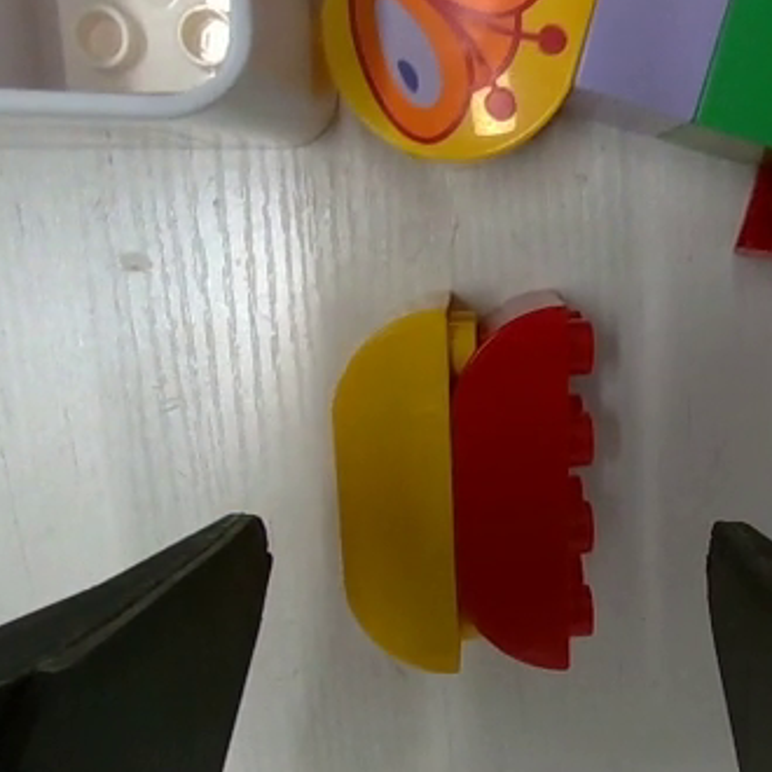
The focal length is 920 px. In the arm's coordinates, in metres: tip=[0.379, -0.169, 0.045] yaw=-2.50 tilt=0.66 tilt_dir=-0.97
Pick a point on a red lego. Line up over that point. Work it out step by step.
Red lego: at (520, 431)
Where the gripper would land: (483, 534)
Offset right in the image ~ 0.007 m
Offset up in the image ~ 0.017 m
Image right, in the arm's axes = (cos(yaw), sin(yaw)) = (cos(-2.50), sin(-2.50)) = (-0.801, -0.598)
Image up, in the arm's axes = (-sin(yaw), cos(yaw)) = (0.598, -0.801)
Move = offset right * image right + offset up * image up = 0.007 * (-0.801, -0.598) + 0.017 * (0.598, -0.801) = (0.005, -0.018) m
New position = tip + move = (0.379, -0.169) + (0.005, -0.018) = (0.384, -0.187) m
Length of the move = sqrt(0.005**2 + (-0.018)**2) = 0.019 m
Lined up to begin with (within 0.02 m)? 0.019 < 0.02, so yes
